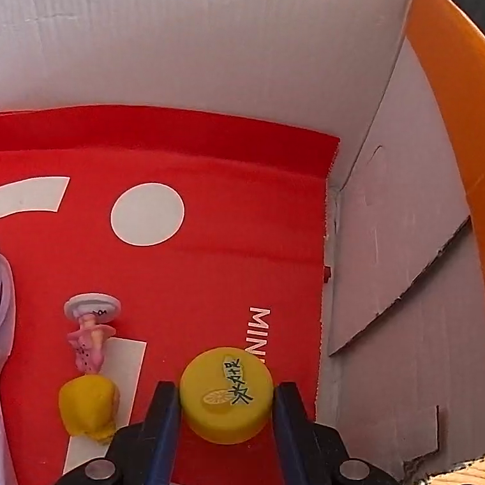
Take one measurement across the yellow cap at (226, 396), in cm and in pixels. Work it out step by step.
Real size ~ 3.0 cm
Edge pixels: (226, 347), (226, 443)
Size in the image = 443 - 347 = 96 px
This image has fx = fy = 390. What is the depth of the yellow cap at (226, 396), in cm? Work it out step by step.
Depth = focal length * real size / size in the image = 390 * 3.0 / 96 = 12.2 cm
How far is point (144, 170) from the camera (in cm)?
17.2
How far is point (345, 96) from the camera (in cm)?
13.2
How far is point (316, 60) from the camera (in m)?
0.122
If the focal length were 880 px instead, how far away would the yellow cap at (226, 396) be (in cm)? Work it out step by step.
Depth = focal length * real size / size in the image = 880 * 3.0 / 96 = 27.5 cm
